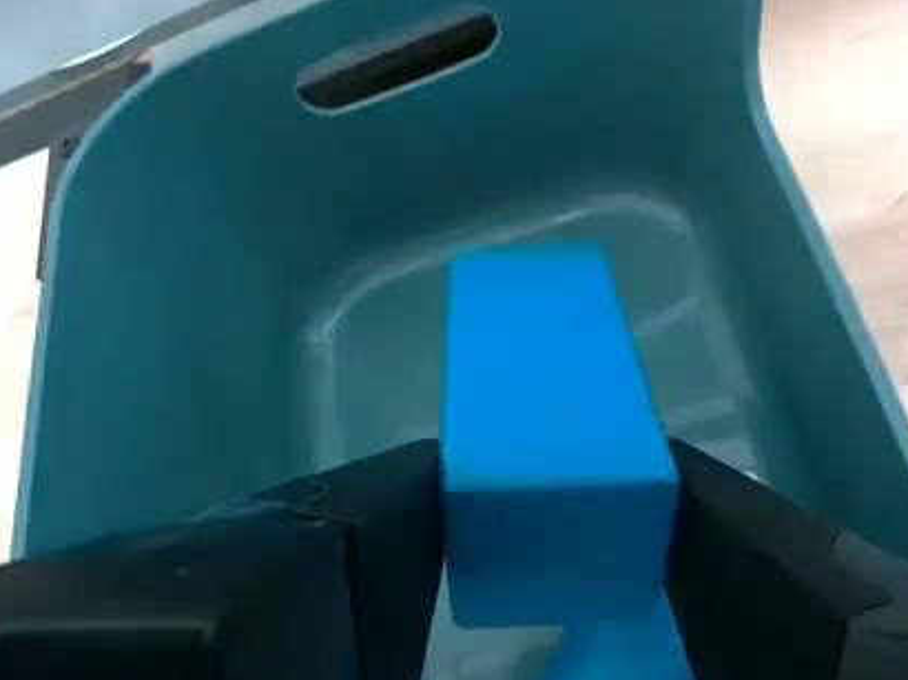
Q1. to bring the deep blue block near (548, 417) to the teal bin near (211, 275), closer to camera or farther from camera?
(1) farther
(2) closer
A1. (1) farther

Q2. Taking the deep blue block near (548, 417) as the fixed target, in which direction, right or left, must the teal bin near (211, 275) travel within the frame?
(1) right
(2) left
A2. (1) right

